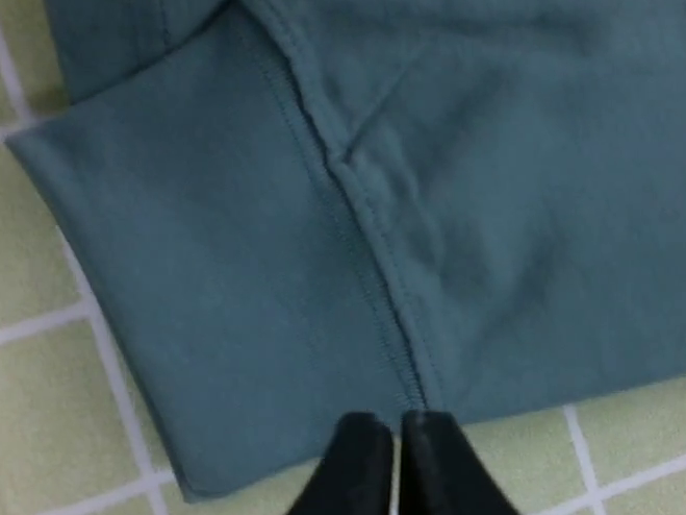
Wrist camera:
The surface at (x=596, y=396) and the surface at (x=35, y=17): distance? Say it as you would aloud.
fifteen centimetres
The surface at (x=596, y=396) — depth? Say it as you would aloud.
twenty-two centimetres
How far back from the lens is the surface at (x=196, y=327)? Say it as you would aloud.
twenty centimetres
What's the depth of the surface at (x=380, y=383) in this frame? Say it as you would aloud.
twenty-one centimetres
